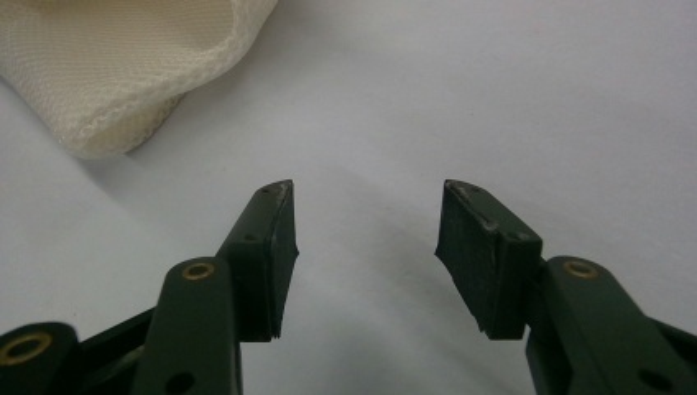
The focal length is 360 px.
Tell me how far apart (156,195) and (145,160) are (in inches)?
0.89

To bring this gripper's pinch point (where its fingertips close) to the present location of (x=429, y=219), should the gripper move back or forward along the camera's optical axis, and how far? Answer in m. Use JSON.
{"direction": "forward", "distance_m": 0.027}

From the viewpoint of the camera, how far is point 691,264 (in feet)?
0.38

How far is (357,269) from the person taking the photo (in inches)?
5.35

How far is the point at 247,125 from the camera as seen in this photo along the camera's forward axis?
0.17 m

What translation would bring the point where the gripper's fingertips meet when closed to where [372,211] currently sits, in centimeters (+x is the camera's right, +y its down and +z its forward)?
(0.1, -0.3, 3.2)

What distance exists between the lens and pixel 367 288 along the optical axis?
0.13m

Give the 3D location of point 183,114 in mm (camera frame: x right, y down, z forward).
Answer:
(-85, -43, 184)

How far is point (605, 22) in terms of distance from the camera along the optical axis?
16.3 cm

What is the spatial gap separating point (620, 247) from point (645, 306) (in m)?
0.02

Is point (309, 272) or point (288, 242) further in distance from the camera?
point (309, 272)

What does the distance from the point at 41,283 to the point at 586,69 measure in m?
0.26

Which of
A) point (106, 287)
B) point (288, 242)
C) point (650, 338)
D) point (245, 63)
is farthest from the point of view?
point (245, 63)

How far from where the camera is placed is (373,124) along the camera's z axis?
0.528 ft

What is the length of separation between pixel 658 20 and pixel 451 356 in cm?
17.3

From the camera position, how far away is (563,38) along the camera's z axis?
163 millimetres

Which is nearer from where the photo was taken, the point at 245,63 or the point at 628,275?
the point at 628,275

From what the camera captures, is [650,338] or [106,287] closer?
[650,338]

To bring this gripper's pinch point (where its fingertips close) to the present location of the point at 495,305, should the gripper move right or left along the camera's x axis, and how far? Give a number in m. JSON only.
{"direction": "right", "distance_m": 0.023}

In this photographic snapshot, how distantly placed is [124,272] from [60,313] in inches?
1.18

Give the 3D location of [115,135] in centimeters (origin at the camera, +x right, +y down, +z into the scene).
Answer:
(-10.5, -2.8, 16.0)

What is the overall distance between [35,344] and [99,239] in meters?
0.12

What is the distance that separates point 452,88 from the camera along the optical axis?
16.2 centimetres

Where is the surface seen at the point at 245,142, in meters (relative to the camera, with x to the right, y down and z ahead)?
(-0.048, -0.027, 0.169)

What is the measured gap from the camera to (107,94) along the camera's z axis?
14.0 cm

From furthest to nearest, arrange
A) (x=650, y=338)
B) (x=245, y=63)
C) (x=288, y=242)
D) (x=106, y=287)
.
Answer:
(x=245, y=63) → (x=106, y=287) → (x=288, y=242) → (x=650, y=338)

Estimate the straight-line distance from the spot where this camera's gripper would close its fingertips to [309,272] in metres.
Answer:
0.04
